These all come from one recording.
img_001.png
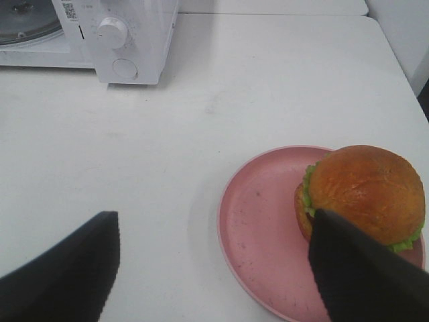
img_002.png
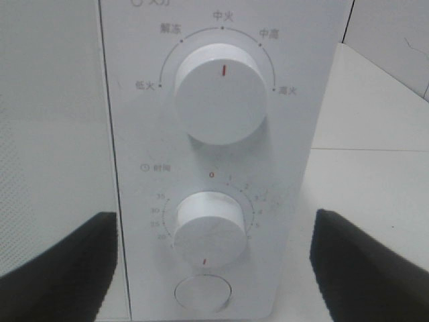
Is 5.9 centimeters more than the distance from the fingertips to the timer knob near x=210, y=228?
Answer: Yes
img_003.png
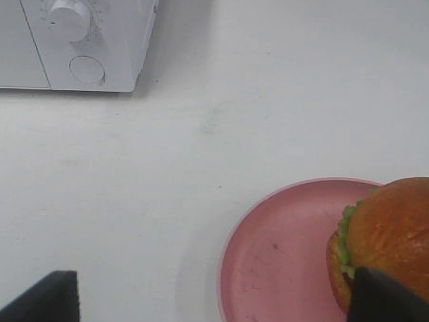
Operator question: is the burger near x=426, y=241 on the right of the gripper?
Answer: Yes
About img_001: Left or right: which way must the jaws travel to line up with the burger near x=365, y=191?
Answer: Right for the burger near x=365, y=191.
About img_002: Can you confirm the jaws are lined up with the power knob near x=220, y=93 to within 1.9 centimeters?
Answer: No
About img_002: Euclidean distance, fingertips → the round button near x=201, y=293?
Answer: 11.2 centimeters, roughly.
